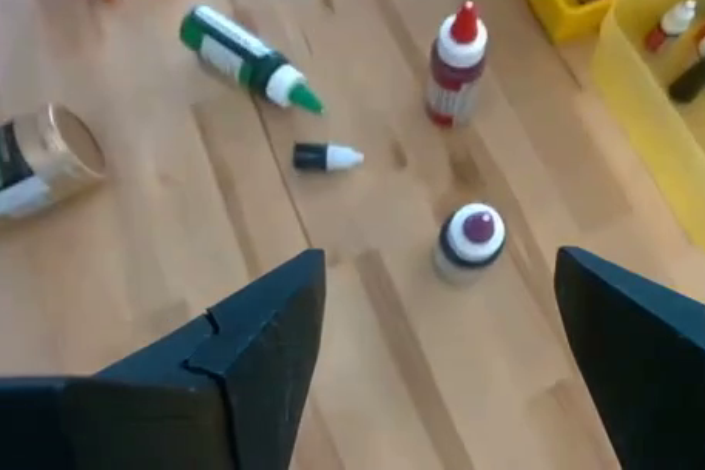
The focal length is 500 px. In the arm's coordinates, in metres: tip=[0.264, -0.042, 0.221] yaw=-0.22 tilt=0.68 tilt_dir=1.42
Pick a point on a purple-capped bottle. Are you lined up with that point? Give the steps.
Purple-capped bottle: pixel (472, 238)
Where the gripper would land if it went straight down: (436, 326)
Gap right in the image ≈ 0.016 m
Gap up in the image ≈ 0.036 m
Image right, in the arm's axes = (cos(yaw), sin(yaw)) = (cos(-0.22), sin(-0.22)) = (0.976, -0.218)
Image up, in the arm's axes = (-sin(yaw), cos(yaw)) = (0.218, 0.976)
Move = gap right × image right + gap up × image up = 0.016 × (0.976, -0.218) + 0.036 × (0.218, 0.976) = (0.023, 0.032) m
New position = tip + move = (0.264, -0.042) + (0.023, 0.032) = (0.287, -0.010) m
Distance to move = √(0.023² + 0.032²) = 0.039 m
Lined up (within 0.02 m)? 0.039 ≥ 0.02, so no
